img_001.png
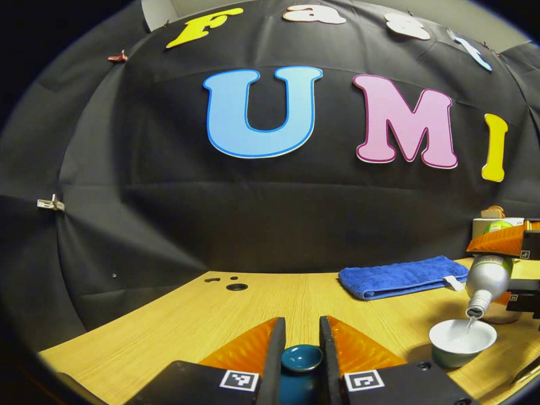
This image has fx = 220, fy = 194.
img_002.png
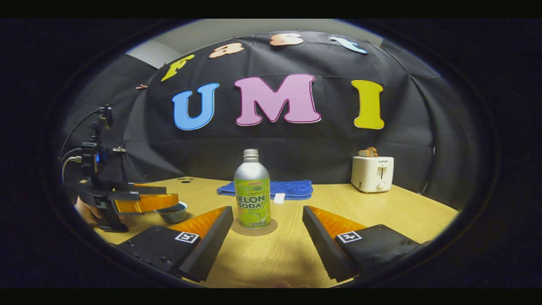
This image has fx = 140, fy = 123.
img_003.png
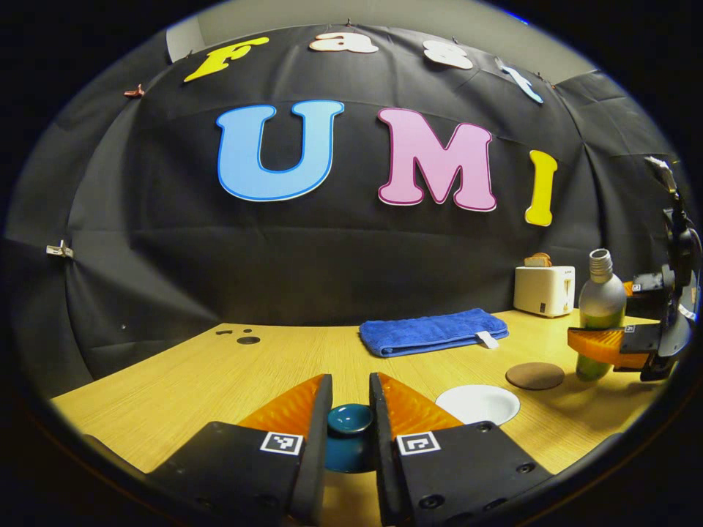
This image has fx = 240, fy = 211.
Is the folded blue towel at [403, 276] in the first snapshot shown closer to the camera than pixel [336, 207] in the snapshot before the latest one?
No.
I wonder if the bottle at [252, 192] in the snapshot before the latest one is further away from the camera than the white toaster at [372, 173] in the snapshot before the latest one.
No.
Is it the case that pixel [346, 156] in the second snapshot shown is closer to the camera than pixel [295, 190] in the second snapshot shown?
No.
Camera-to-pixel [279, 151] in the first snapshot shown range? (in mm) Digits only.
535
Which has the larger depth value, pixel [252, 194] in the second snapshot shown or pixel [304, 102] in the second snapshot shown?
pixel [304, 102] in the second snapshot shown
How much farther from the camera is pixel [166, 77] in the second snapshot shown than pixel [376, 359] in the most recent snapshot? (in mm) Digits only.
178
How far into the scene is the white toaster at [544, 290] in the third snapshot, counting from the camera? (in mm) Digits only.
534
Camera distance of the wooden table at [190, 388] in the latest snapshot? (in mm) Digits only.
228
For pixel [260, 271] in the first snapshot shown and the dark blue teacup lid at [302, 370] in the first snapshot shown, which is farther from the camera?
pixel [260, 271] in the first snapshot shown
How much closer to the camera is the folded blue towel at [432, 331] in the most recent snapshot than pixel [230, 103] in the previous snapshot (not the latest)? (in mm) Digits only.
134
